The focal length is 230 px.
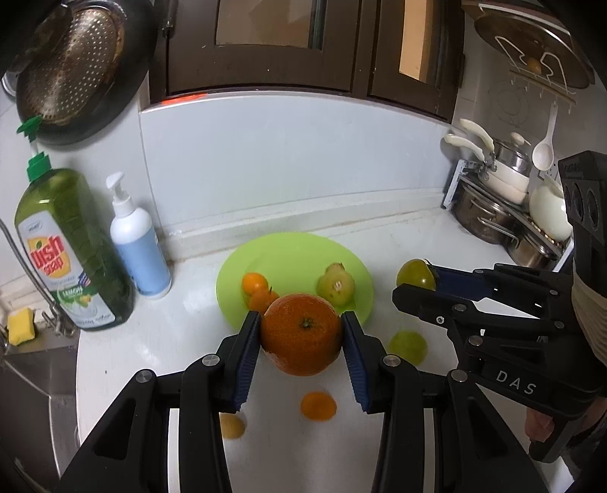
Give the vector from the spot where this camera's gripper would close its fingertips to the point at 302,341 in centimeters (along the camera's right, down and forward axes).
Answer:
(0.1, 0.1, -3.6)

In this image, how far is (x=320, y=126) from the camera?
0.332 meters

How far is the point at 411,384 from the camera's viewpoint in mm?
63

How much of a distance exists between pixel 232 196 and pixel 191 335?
0.218 m

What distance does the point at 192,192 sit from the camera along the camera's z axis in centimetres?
31.5

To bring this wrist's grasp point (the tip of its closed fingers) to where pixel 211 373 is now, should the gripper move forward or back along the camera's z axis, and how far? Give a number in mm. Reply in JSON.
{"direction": "back", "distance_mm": 60}

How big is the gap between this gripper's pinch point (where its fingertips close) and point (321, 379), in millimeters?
148

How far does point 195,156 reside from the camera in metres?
0.282

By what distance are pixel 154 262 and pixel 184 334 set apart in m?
0.100

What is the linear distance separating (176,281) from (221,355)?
0.290m

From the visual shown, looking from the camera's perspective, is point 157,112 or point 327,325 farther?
point 157,112

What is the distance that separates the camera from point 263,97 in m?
0.268

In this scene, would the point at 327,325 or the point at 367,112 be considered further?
the point at 367,112

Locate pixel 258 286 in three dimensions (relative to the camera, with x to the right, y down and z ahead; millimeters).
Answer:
(-54, 37, 292)

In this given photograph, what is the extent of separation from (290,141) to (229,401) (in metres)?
0.352

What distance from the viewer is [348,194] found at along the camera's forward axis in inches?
17.80

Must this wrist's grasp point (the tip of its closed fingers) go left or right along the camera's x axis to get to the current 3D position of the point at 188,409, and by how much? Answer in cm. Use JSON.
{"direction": "left", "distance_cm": 3.3}

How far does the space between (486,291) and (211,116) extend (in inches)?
13.81

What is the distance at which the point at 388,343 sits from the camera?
274mm

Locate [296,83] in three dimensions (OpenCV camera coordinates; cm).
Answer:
(-0.7, -30.3, 32.5)

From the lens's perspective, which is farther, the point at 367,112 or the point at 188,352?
the point at 367,112

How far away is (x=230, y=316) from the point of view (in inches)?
10.57

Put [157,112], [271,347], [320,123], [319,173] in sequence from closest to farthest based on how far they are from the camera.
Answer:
[271,347], [157,112], [320,123], [319,173]

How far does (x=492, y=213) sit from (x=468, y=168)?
0.158 m

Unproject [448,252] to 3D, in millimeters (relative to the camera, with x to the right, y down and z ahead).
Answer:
(323, -11, 437)

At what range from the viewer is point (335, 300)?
0.285 m

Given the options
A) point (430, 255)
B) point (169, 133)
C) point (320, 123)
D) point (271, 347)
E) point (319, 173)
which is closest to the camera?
point (271, 347)
